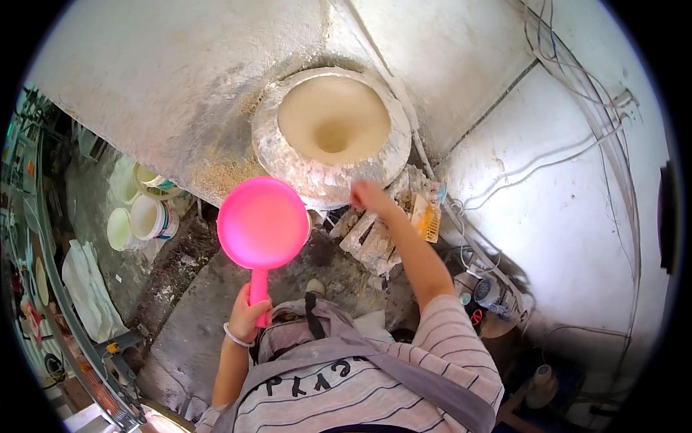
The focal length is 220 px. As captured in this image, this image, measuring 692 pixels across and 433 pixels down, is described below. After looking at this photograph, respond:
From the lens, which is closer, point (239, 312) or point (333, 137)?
point (239, 312)

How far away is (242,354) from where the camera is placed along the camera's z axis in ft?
1.053

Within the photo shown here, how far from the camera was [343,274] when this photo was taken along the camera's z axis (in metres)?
1.348

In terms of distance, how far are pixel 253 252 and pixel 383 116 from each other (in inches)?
24.06

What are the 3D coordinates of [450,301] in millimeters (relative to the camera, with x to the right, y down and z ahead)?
(188, 138, 319)

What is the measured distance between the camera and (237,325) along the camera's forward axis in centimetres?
33.0

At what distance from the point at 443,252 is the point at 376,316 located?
1.962ft

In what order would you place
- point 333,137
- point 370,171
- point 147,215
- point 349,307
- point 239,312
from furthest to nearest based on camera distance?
point 349,307
point 147,215
point 333,137
point 370,171
point 239,312

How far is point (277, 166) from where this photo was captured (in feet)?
1.952

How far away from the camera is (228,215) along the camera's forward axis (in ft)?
1.310

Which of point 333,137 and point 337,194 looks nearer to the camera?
point 337,194

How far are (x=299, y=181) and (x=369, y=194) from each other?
21.8 cm

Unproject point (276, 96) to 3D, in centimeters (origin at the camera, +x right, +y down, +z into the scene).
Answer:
(-19.4, -38.9, 61.3)

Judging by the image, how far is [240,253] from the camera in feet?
1.312

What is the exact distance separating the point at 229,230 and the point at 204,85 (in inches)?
15.35

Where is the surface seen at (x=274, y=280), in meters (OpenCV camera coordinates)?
(-0.390, 0.378, 1.289)

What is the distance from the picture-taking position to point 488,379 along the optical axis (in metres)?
0.145

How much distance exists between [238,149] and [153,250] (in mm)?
1037

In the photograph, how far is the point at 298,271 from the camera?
4.296 feet

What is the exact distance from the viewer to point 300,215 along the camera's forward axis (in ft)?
1.412

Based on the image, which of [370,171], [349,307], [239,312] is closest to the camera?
[239,312]

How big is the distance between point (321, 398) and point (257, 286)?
25.3cm

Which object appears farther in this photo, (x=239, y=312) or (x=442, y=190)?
(x=442, y=190)
